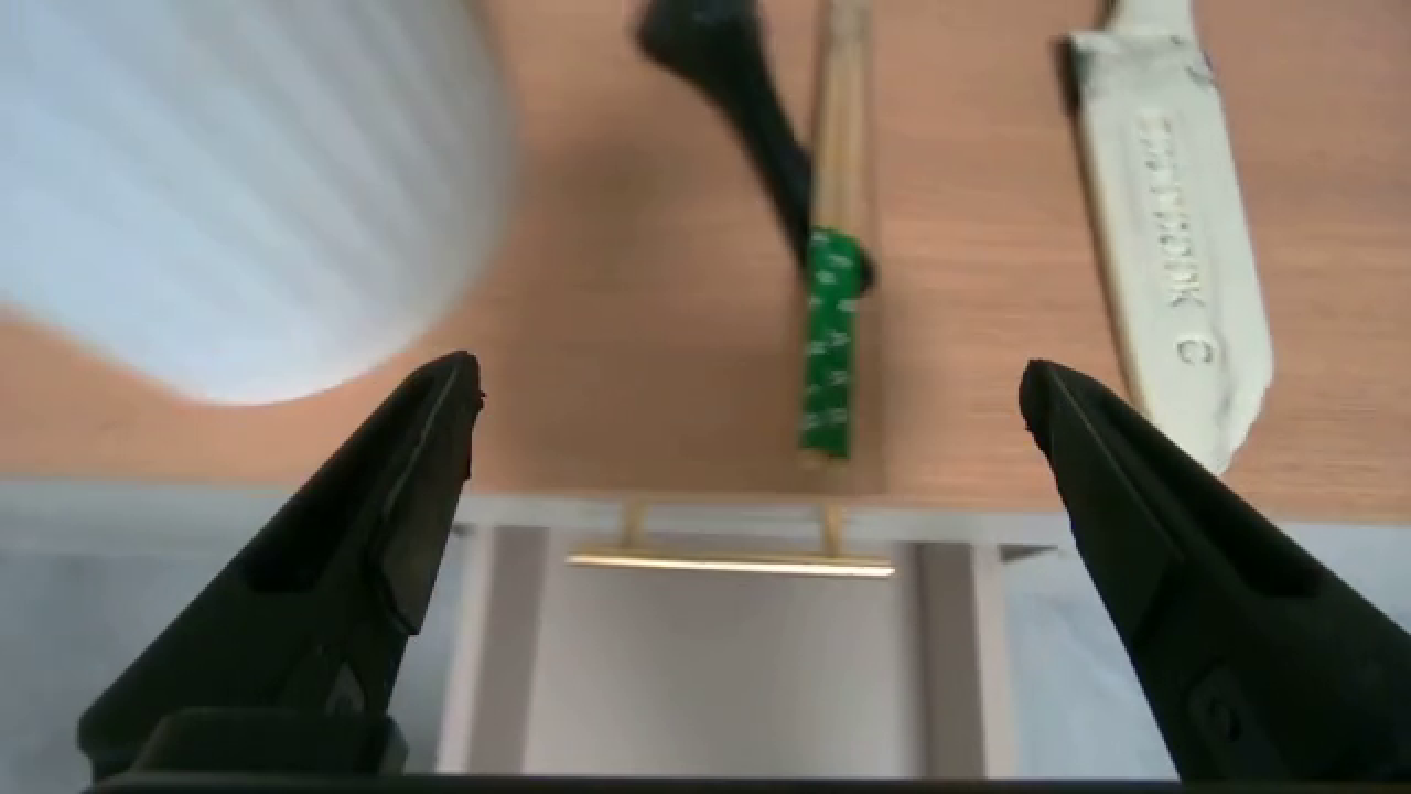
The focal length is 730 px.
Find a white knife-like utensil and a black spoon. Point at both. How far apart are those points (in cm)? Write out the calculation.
White knife-like utensil: pixel (1167, 221), depth: about 21.0 cm
Black spoon: pixel (739, 111), depth: about 23.5 cm
Offset across the image: about 13.1 cm
Depth offset = 23.5 - 21.0 = 2.5 cm
Straight-line distance = sqrt(offset across the image^2 + depth offset^2) = sqrt(13.1^2 + 2.5^2) = 13.3 cm
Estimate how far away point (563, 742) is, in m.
0.582
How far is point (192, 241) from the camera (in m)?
0.155
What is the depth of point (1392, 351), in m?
0.206
